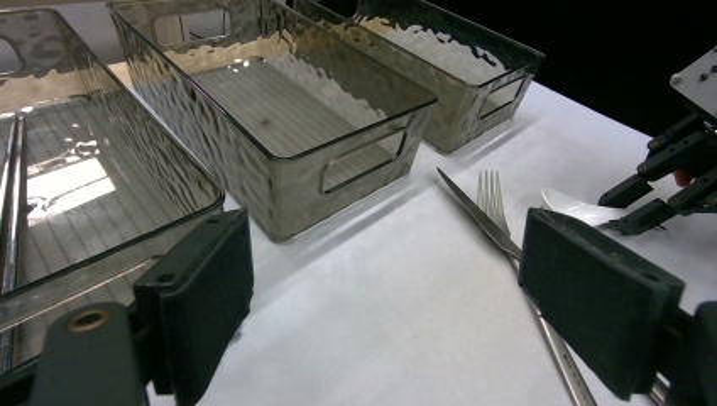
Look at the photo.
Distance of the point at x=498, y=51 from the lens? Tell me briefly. The point at x=498, y=51 sits 432 millimeters from the camera.
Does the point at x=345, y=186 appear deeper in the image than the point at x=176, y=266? Yep.
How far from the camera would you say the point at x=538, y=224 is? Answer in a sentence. The distance from the camera to the point at x=538, y=224 comes out to 86 millimeters.
